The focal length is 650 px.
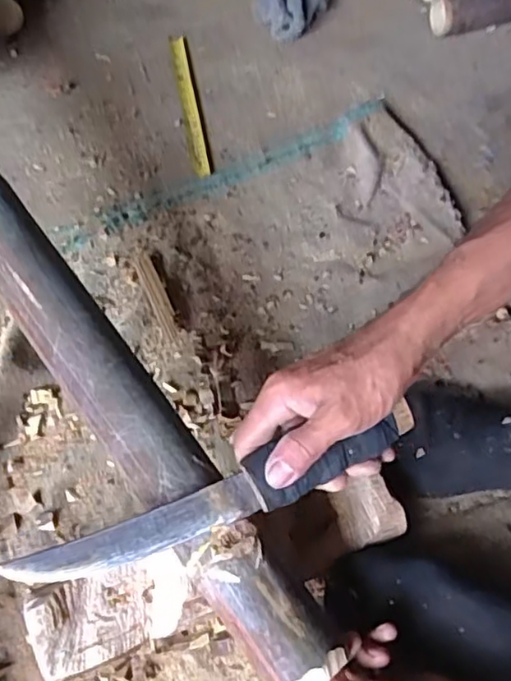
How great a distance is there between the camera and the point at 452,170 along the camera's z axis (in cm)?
81.5

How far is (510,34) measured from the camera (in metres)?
0.96

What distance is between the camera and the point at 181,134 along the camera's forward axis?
876mm

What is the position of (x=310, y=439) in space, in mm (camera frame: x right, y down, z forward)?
(36, 66, 423)

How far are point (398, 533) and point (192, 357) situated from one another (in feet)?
0.87

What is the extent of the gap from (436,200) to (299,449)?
448 millimetres

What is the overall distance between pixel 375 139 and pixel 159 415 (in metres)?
0.51

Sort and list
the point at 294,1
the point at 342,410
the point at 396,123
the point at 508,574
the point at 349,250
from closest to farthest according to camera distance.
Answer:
the point at 342,410 → the point at 508,574 → the point at 349,250 → the point at 396,123 → the point at 294,1

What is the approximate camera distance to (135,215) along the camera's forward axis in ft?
2.55

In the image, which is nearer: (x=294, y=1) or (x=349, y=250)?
(x=349, y=250)

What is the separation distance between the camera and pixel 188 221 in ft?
2.52

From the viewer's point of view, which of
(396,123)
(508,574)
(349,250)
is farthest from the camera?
(396,123)

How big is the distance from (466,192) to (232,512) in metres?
0.52

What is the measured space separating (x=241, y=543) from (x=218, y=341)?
26.8 centimetres

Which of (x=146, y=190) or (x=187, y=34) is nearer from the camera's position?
(x=146, y=190)

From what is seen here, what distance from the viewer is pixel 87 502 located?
57.5cm

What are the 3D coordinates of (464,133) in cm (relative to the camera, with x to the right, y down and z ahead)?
(26.2, -25.6, 85.0)

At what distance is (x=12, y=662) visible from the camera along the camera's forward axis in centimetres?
49.4

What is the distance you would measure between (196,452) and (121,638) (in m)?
0.16

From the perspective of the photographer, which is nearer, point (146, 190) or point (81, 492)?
point (81, 492)

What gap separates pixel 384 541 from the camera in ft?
1.70

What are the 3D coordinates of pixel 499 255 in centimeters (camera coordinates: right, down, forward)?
(15.6, -5.2, 42.5)

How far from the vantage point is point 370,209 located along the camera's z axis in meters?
0.78
